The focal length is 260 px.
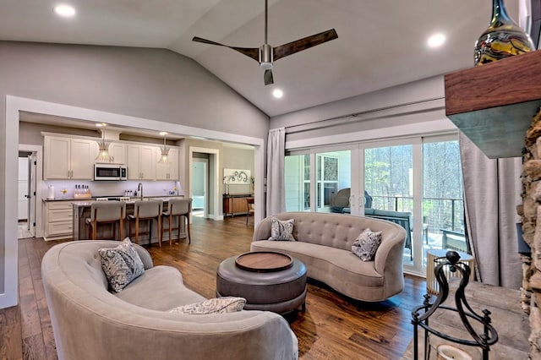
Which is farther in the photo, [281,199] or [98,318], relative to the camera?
[281,199]

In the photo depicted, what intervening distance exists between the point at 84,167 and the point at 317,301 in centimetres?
669

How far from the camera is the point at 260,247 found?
3879 mm

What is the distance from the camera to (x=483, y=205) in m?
3.14

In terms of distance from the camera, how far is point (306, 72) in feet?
14.0

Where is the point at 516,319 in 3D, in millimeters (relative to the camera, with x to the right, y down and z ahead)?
(1493, 842, 1560)

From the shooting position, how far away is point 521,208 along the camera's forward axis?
1.61m

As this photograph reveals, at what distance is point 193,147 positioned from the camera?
27.7 ft

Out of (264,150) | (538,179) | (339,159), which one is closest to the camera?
(538,179)

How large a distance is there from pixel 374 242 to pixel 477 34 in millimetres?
2600

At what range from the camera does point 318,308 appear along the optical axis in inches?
109

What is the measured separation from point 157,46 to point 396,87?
12.5 ft

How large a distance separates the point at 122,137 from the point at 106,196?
1.74m

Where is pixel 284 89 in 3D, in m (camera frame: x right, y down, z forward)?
(0.26, -1.72, 4.86)

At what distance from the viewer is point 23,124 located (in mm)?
6055

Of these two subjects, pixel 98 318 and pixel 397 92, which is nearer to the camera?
pixel 98 318

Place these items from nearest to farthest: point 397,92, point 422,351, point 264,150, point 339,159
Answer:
point 422,351 → point 397,92 → point 339,159 → point 264,150

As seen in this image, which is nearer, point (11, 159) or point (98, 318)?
point (98, 318)

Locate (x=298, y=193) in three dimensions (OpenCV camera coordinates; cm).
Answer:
(62, 31, 568)

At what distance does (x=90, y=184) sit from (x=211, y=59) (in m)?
5.01

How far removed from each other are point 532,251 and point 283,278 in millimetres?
1811

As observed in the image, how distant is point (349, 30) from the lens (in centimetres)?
329

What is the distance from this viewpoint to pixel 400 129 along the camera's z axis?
13.0 ft
